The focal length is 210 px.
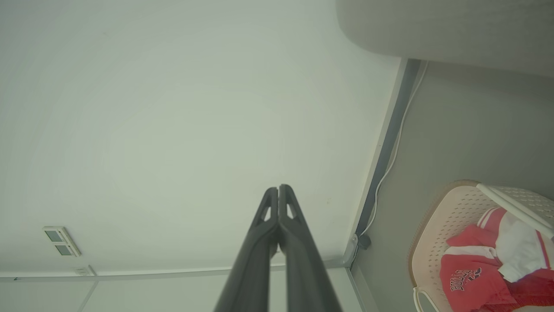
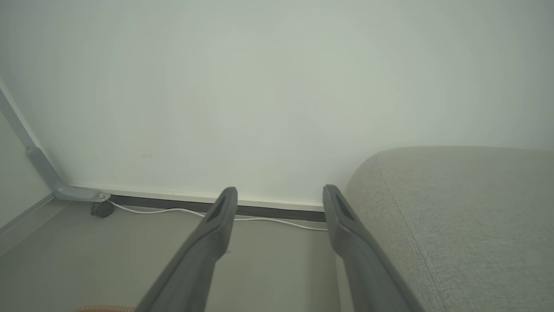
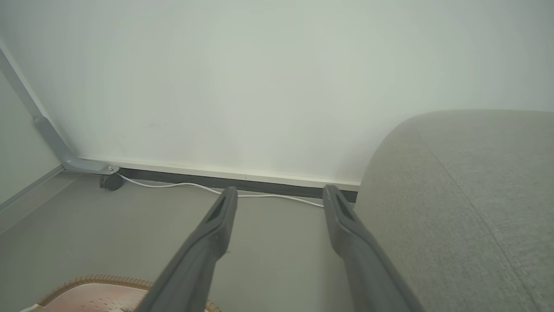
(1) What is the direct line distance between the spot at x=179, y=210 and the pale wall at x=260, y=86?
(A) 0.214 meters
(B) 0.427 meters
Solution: B
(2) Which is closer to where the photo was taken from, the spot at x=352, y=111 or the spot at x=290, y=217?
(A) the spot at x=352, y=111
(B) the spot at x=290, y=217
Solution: A
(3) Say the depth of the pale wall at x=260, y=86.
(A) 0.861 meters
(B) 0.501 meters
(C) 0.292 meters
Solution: B
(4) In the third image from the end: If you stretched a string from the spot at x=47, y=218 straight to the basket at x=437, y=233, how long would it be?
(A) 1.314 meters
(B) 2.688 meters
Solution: A
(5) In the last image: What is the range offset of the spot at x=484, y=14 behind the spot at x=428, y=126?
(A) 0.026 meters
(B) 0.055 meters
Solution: B
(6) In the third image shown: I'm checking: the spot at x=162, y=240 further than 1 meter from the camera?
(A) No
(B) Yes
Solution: A
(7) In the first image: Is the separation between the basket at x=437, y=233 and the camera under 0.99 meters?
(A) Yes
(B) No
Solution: A
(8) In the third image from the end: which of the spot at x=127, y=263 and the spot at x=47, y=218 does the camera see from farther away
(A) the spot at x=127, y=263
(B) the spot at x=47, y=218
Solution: A
